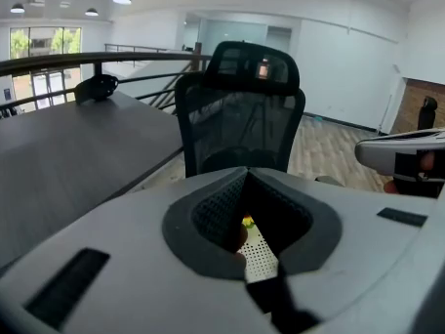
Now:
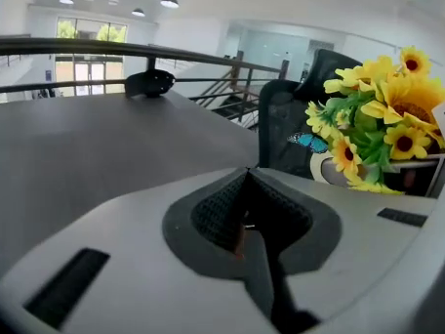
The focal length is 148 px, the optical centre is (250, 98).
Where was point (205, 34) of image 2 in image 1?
[162, 29]
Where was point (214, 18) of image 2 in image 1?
[169, 11]
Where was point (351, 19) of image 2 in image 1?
[304, 4]
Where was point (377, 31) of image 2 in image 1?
[329, 14]
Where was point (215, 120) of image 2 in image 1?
[153, 114]
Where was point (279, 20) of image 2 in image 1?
[234, 9]
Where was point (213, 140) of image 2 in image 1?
[147, 129]
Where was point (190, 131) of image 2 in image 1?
[131, 125]
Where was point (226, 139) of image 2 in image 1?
[158, 127]
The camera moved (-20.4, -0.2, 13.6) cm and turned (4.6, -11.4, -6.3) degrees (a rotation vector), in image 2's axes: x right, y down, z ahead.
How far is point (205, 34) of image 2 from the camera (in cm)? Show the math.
Match in image 1: (162, 29)
Lens distortion: too large to triangulate
Estimated depth ≈ 463.0 cm
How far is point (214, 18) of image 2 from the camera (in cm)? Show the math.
Match in image 1: (169, 11)
Lens distortion: too large to triangulate
Estimated depth ≈ 438.5 cm
